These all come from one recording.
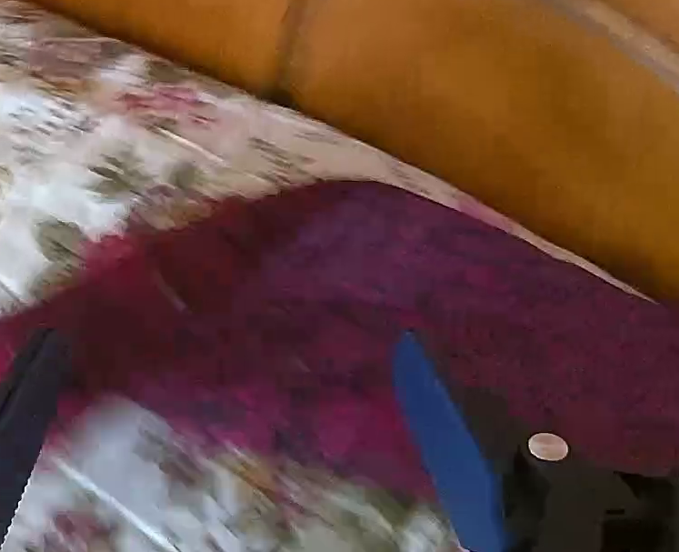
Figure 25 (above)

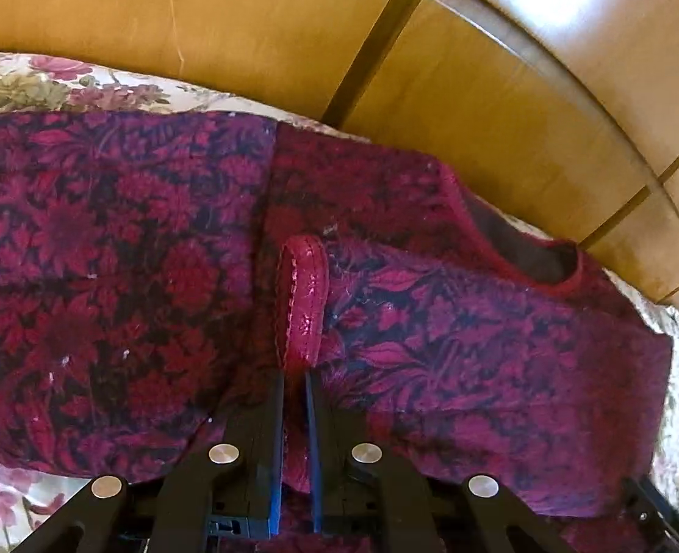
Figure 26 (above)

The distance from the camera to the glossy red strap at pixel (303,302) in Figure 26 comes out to 10.4 centimeters.
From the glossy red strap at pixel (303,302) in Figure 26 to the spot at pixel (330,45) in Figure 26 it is 23.6 centimeters.
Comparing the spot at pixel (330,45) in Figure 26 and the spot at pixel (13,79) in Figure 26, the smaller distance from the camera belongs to the spot at pixel (13,79) in Figure 26.
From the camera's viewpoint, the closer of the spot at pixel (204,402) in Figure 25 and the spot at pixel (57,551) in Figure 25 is the spot at pixel (57,551) in Figure 25.
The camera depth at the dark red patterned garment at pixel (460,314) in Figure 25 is 26.7 centimeters.
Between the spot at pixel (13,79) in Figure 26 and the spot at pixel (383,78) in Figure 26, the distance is 27.5 centimeters.
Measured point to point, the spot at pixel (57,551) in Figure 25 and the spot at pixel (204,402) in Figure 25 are 8.0 centimeters apart.
